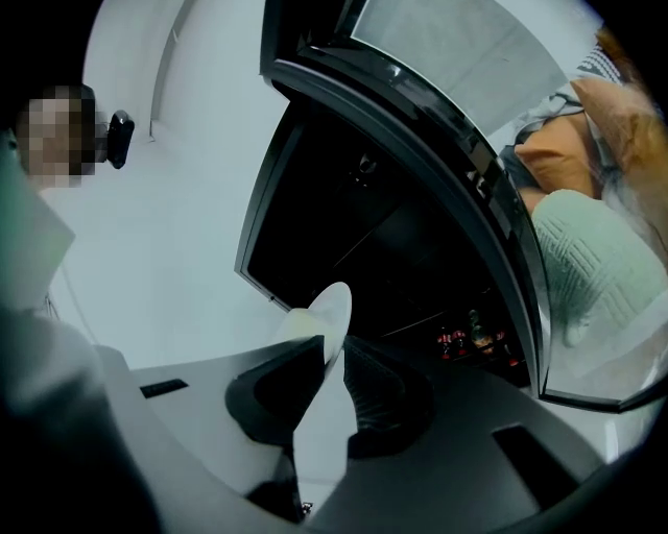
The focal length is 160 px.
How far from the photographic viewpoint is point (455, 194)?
78mm

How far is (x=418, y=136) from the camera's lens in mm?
67

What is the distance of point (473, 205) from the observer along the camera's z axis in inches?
2.97

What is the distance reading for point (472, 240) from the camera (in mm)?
90

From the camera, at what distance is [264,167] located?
0.160 m

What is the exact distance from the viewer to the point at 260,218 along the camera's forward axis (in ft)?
0.677

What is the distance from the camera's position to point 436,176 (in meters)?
0.077

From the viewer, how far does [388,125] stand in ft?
0.228

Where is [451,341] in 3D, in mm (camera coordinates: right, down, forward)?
(445, 300, 482)

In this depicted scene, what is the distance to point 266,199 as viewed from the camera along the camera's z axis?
186mm
